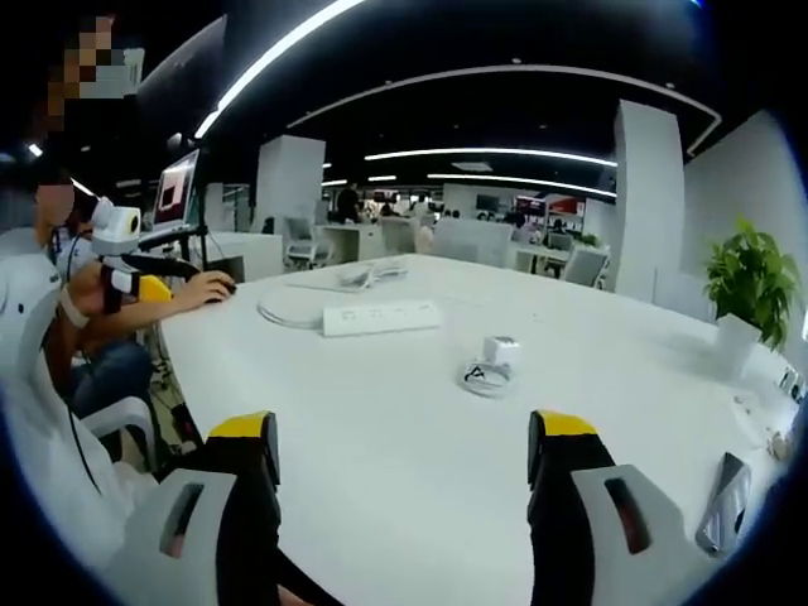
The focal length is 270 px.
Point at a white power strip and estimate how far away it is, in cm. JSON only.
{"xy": [397, 316], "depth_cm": 44.8}
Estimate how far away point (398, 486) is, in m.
0.17
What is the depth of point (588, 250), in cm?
141.3
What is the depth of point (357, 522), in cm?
13.5
